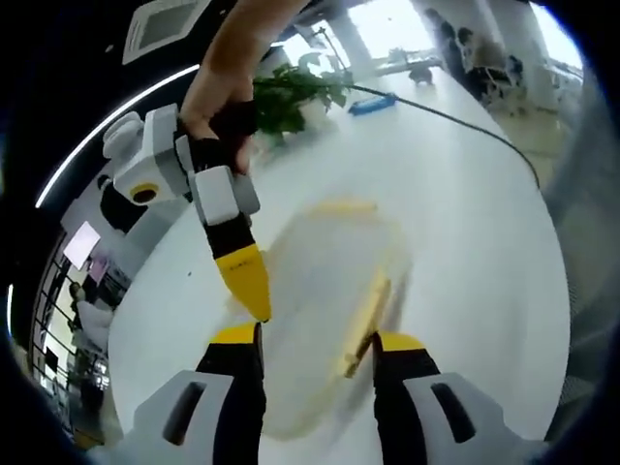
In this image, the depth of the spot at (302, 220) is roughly thirty-one centimetres.
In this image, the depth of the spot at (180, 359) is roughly twenty-two centimetres.
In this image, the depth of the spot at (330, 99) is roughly sixty-one centimetres.
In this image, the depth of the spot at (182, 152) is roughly ten centimetres.
